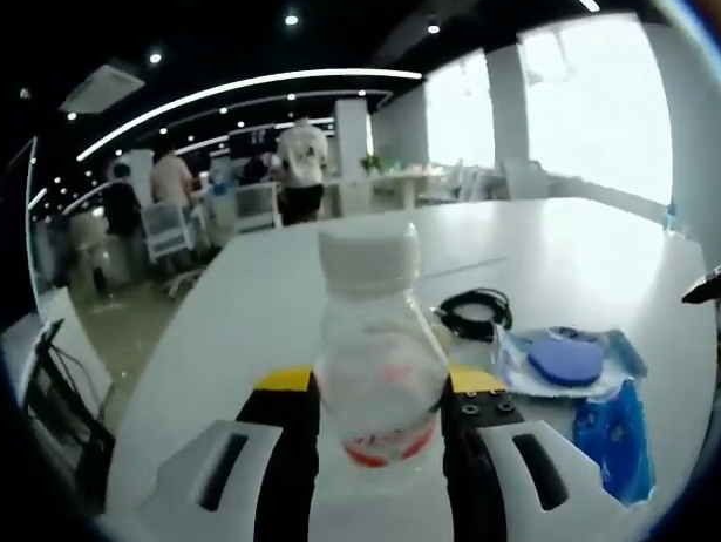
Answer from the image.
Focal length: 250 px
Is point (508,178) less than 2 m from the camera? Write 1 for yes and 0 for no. 1
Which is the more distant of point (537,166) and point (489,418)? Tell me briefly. point (537,166)
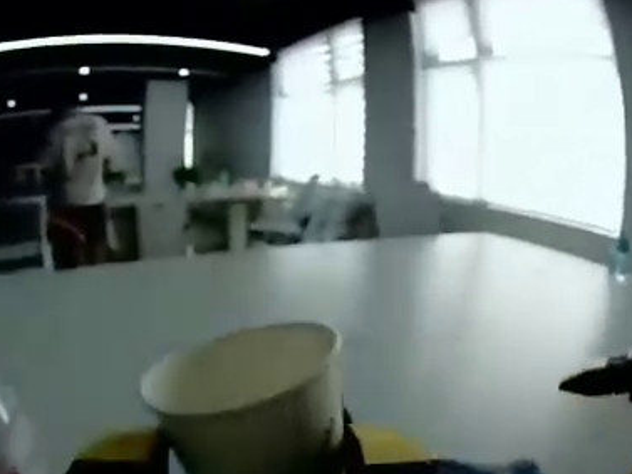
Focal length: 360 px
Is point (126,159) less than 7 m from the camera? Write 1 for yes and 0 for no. 1
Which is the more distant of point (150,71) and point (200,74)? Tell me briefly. point (200,74)
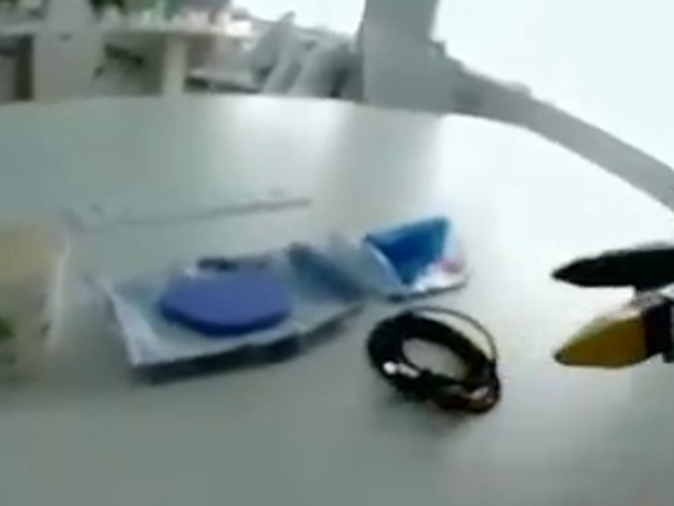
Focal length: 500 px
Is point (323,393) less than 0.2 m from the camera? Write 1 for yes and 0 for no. 0
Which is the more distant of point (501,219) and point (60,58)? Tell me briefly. point (60,58)
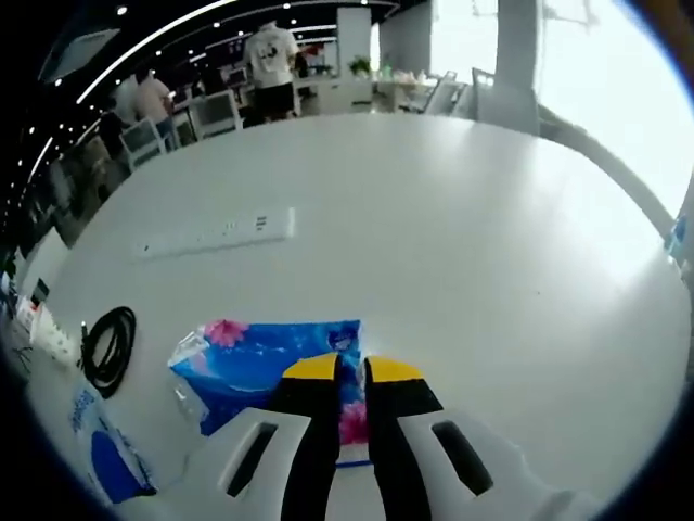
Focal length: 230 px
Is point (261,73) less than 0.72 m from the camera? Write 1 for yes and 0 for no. 0
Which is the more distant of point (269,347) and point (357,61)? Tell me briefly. point (357,61)
